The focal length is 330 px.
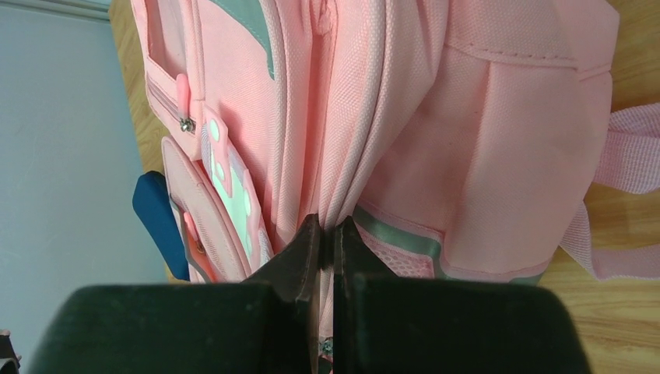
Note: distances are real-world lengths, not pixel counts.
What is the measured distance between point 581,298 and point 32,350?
2.747ft

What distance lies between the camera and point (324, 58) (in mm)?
118

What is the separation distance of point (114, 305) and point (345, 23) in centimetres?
9.7

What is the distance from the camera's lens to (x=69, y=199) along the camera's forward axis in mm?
682

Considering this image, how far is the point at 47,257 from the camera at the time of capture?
0.644m

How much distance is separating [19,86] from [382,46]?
867 mm

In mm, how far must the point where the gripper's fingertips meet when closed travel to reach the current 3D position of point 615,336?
173

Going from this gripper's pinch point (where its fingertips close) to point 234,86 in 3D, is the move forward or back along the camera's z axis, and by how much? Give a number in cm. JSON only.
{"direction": "forward", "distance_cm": 3.0}

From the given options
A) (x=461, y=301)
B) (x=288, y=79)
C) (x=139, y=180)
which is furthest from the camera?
(x=139, y=180)

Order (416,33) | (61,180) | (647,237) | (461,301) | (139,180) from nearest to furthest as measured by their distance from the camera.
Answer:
(461,301)
(416,33)
(647,237)
(139,180)
(61,180)

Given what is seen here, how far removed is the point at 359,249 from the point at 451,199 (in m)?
0.051

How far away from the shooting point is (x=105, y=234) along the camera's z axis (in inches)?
28.05

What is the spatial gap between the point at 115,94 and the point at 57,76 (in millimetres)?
109

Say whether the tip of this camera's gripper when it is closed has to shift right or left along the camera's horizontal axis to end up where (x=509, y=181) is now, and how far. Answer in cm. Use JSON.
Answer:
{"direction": "right", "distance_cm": 7.6}

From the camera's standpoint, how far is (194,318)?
0.032m

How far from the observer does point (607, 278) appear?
0.174 meters

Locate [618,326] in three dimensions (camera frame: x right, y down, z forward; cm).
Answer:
(15.4, 7.4, 17.4)

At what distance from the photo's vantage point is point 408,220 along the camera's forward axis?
5.33 inches

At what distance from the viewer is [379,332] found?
3.1 centimetres

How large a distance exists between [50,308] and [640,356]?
846 mm

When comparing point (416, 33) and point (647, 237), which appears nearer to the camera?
point (416, 33)

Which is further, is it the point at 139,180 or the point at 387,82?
the point at 139,180

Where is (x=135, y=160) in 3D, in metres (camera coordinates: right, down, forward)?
(-0.447, -0.058, 0.775)

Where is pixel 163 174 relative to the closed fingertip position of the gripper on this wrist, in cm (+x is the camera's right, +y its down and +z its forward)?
(-30.8, -3.8, 49.3)

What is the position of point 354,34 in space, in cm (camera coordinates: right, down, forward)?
(0.8, -4.5, 10.0)

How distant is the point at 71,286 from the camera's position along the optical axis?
0.660 meters
